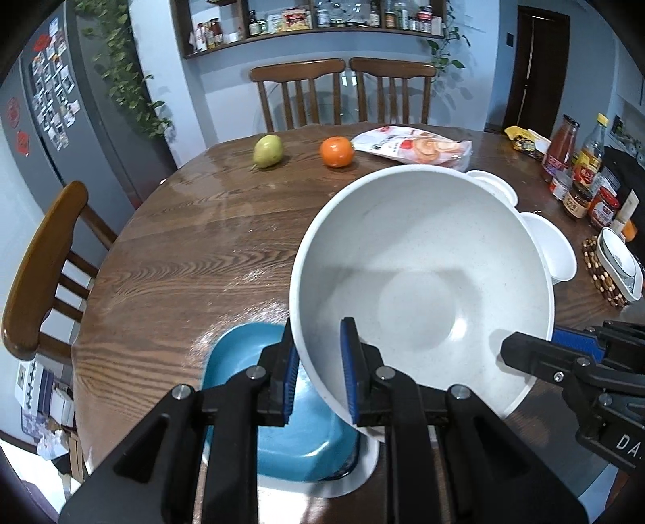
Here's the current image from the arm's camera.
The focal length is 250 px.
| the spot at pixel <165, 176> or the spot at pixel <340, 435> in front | the spot at pixel <340, 435> |
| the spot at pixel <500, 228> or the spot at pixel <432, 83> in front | the spot at pixel <500, 228> |
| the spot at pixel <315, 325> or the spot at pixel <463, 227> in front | the spot at pixel <315, 325> |
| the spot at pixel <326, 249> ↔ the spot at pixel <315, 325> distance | 3.9 cm |
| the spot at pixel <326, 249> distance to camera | 12.6 cm |
